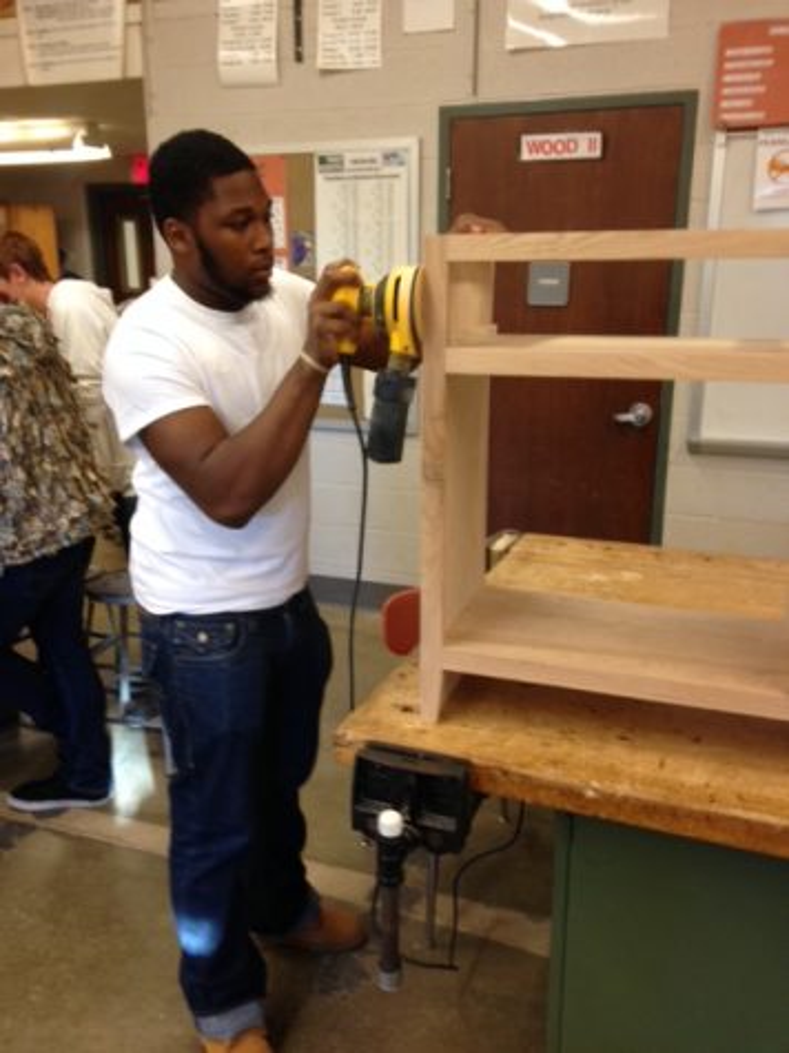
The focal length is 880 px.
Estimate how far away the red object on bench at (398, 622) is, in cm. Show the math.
Edges: (400, 589), (400, 656)
True size ~ 14.0 cm
Size in the image = 656 - 589 = 67 px
Depth = focal length * true size / size in the image = 880 * 14.0 / 67 = 183.9 cm
